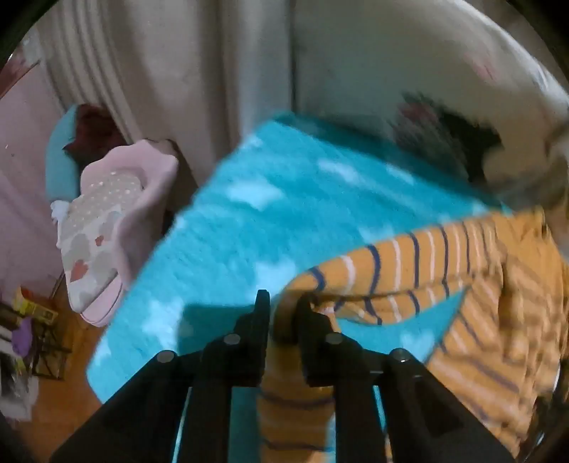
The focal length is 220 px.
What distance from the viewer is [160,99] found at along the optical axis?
430 mm

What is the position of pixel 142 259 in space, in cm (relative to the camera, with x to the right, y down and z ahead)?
(-40.0, 6.0, 53.5)

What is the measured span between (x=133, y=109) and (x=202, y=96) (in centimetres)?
38.5

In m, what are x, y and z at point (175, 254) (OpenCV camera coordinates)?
(-0.109, 0.016, 0.207)

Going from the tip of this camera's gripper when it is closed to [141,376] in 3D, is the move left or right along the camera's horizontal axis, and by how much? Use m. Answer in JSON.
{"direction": "left", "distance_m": 0.049}

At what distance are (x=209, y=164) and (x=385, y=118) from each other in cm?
41.8

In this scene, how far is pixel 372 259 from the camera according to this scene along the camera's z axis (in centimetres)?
15.9

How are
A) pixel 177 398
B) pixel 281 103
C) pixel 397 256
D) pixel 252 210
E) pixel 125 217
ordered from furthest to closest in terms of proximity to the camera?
1. pixel 125 217
2. pixel 281 103
3. pixel 252 210
4. pixel 397 256
5. pixel 177 398

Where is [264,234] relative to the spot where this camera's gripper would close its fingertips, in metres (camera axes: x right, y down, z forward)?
(-0.016, -0.039, 0.089)

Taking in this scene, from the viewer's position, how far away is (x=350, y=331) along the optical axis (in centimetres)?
16.7

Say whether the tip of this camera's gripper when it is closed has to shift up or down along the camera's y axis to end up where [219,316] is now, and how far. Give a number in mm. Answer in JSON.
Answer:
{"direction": "down", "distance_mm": 32}

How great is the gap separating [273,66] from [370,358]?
394mm

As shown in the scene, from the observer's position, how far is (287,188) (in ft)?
0.827

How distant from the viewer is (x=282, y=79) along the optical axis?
0.298m

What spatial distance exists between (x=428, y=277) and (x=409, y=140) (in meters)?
0.244

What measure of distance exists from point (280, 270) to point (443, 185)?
0.945 ft

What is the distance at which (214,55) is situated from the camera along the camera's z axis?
28.6 centimetres

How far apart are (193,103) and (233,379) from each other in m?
0.520

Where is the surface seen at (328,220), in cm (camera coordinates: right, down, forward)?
(5.0, -2.0, 22.9)

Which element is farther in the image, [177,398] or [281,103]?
[281,103]

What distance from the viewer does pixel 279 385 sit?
102 millimetres

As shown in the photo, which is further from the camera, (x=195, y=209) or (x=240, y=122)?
(x=240, y=122)

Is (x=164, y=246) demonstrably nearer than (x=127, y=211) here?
Yes

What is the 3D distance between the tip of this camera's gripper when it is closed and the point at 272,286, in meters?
0.061

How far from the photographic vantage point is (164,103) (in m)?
0.434

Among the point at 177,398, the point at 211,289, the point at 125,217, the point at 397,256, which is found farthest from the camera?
the point at 125,217

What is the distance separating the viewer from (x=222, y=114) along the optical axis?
387mm
